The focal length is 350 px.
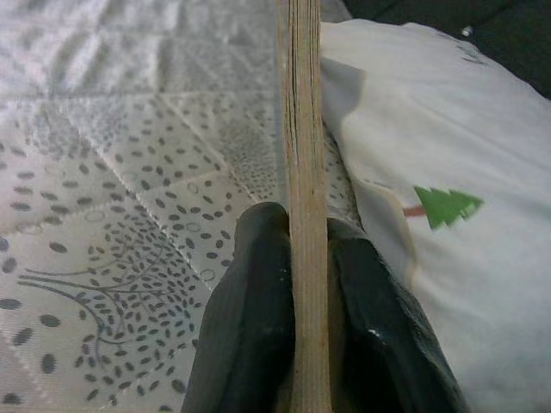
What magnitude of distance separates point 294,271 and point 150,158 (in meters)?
0.24

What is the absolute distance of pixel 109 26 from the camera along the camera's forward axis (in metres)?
0.37

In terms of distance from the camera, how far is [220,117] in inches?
14.37

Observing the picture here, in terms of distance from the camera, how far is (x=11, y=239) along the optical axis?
186 millimetres

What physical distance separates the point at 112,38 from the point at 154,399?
0.34m

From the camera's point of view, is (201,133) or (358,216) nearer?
(201,133)

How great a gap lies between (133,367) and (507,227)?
267mm

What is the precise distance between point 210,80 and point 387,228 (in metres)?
0.26

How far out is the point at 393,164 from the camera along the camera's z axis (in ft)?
1.07

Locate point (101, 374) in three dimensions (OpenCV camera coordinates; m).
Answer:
(-0.086, 0.083, 0.169)

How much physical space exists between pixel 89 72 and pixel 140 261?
19.0cm

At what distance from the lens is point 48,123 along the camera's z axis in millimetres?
246

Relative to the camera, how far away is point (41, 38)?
299 millimetres

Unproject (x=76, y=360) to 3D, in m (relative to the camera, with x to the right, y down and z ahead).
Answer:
(-0.097, 0.075, 0.167)

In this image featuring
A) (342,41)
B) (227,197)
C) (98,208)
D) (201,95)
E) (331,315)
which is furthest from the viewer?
(342,41)

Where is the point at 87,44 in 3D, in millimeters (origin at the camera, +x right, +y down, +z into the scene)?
(-179, -151, 326)

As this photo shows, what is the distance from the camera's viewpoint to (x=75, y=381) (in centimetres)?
16.2

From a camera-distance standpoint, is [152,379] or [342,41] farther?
[342,41]

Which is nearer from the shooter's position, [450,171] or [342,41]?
[450,171]

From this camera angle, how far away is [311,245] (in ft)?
0.23

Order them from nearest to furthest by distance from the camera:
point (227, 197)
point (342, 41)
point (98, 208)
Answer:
point (98, 208)
point (227, 197)
point (342, 41)

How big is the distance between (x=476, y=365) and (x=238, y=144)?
269mm

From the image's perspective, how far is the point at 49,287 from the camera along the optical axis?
0.18m
